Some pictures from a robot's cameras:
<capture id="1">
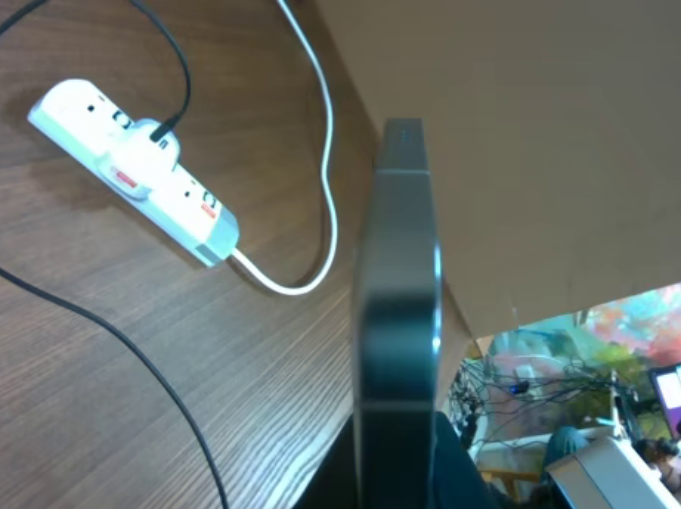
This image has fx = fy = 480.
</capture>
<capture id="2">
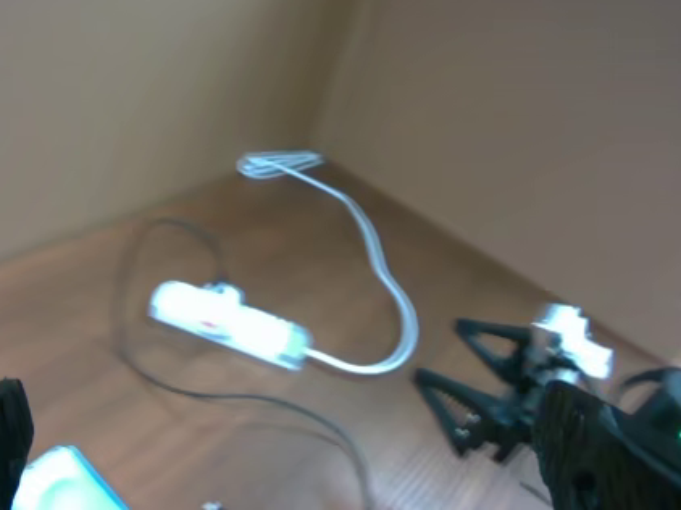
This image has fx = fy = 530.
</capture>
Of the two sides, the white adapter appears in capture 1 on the left.
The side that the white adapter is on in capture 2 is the left.
